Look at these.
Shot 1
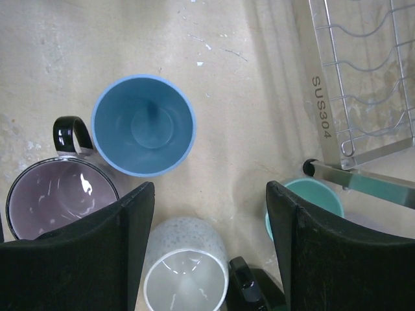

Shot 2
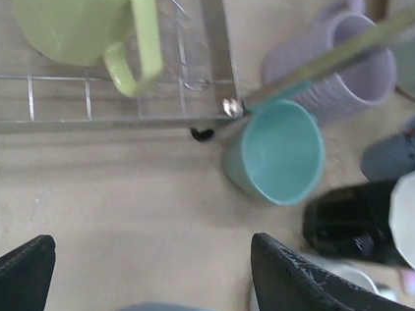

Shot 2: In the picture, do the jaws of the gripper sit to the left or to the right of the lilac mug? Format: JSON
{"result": "left"}
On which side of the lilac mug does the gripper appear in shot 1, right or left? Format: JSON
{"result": "right"}
